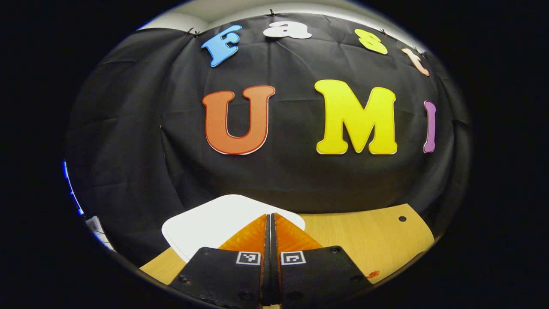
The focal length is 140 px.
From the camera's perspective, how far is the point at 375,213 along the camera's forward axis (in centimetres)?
47.1

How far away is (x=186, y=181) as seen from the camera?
619 mm

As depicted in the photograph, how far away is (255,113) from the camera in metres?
0.470

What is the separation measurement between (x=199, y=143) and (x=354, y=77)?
2.319ft

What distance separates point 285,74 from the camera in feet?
1.400

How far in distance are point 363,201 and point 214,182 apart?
26.62 inches

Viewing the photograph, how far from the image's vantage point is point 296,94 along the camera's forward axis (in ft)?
1.402

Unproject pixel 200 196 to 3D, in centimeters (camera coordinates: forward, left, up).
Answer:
(64.0, 39.8, -24.1)

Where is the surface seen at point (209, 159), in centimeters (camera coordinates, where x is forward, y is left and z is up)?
(54.2, 27.4, -0.8)

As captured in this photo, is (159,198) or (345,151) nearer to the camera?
(345,151)

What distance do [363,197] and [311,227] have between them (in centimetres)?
26.2

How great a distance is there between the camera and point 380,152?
38.6 centimetres

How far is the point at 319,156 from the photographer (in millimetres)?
443

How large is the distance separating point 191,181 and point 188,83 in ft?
1.979

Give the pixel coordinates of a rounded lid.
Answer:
(227, 219)

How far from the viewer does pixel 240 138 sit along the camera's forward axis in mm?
495

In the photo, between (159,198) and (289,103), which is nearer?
(289,103)
